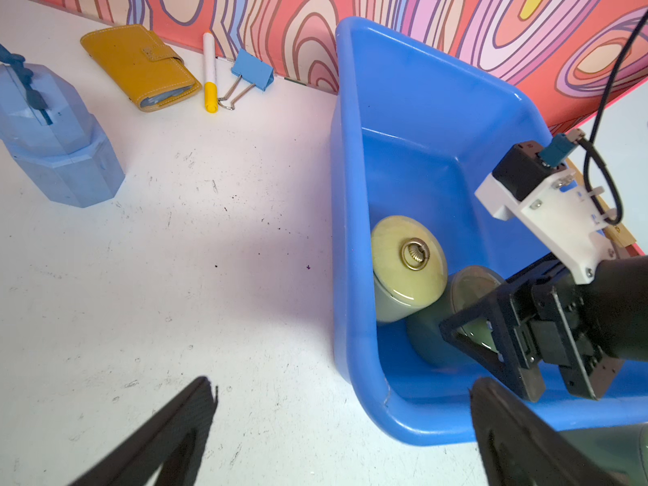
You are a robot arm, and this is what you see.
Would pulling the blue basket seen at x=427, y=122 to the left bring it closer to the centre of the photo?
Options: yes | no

yes

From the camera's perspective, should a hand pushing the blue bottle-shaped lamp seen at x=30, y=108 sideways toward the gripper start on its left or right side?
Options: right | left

left

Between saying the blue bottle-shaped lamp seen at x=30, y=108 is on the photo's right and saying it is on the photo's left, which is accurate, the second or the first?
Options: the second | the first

the second

